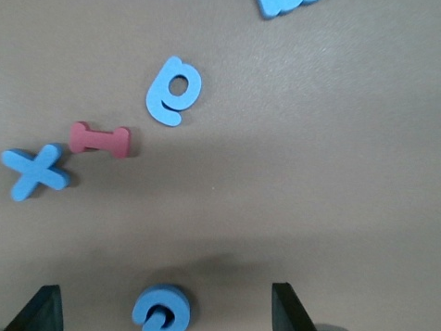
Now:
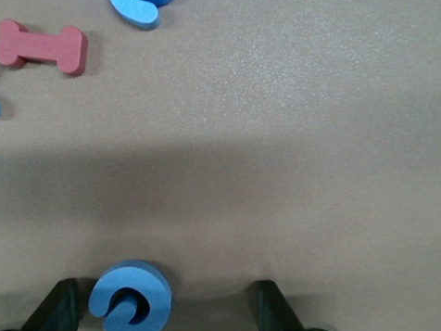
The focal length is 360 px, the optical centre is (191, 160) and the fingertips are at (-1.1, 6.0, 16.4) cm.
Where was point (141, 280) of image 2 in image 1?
[168, 299]
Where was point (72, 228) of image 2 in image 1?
[119, 262]
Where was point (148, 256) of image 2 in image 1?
[174, 280]
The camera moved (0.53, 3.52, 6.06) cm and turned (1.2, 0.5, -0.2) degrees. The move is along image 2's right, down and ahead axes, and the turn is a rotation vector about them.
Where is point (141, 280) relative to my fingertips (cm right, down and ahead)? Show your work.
Match in image 1: (168, 299)
Lens distortion: small
With the camera's turn undone = (168, 299) rotated by (-1.2, -0.5, 0.2) degrees = (164, 308)
Disparity in y = 308 − 280 = 28 px
Pixels from centre = 308 − 160 = 148 px
Depth = (focal length × move down − pixels from centre × move ahead) ÷ disparity = (360 × 3.52 − 148 × 6.06) ÷ 28 = (1267.2 − 896.88) ÷ 28 = 370.32 ÷ 28 = 13.2 cm
Right of the camera = (x − centre x) × depth ÷ focal length = (141 − 191) × 13.2 ÷ 360 = -1.8 cm
Down from the camera = (y − centre y) × depth ÷ focal length = (280 − 160) × 13.2 ÷ 360 = 4.4 cm
From the fingertips = (right, down, depth) − fingertips = (-1.8, 4.4, 13.2) − (-1.1, 6.0, 16.4) = (-0.7, -1.6, -3.2) cm
Between the fingers? no
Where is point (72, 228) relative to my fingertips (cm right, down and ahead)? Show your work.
Match in image 1: (119, 262)
Lens distortion: small
With the camera's turn undone = (119, 262) rotated by (-1.2, -0.5, 0.2) degrees = (115, 270)
Disparity in x = 115 − 72 = 43 px
Pixels from centre = 115 − 191 = -76 px
Depth = (focal length × move right − pixels from centre × move ahead) ÷ disparity = (360 × 0.53 − (-76) × 6.06) ÷ 43 = (190.8 − (-460.56)) ÷ 43 = 651.36 ÷ 43 = 15.1 cm
Right of the camera = (x − centre x) × depth ÷ focal length = (72 − 191) × 15.1 ÷ 360 = -5.0 cm
Down from the camera = (y − centre y) × depth ÷ focal length = (228 − 160) × 15.1 ÷ 360 = 2.9 cm
From the fingertips = (right, down, depth) − fingertips = (-5.0, 2.9, 15.1) − (-1.1, 6.0, 16.4) = (-3.9, -3.1, -1.3) cm
Between the fingers? no
